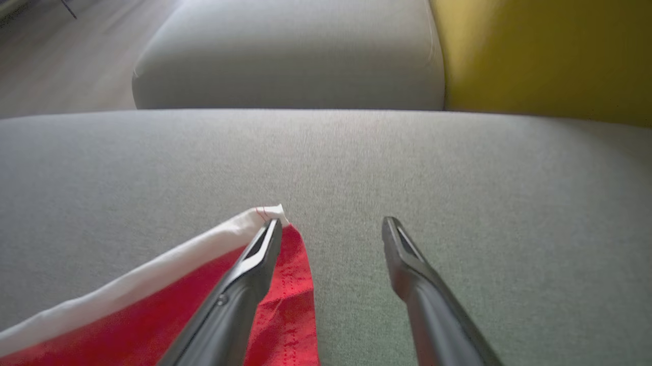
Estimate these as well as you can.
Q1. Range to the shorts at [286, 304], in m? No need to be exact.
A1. Roughly 0.16 m from the viewpoint.

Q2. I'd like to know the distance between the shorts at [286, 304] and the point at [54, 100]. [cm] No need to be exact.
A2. About 149 cm.

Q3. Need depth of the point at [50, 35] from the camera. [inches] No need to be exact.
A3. 56 in or so.

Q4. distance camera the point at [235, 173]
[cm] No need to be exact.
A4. Approximately 24 cm.

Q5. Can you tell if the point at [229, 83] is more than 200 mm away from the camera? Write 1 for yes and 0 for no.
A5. 1

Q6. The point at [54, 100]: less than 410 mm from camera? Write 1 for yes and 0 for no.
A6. 0

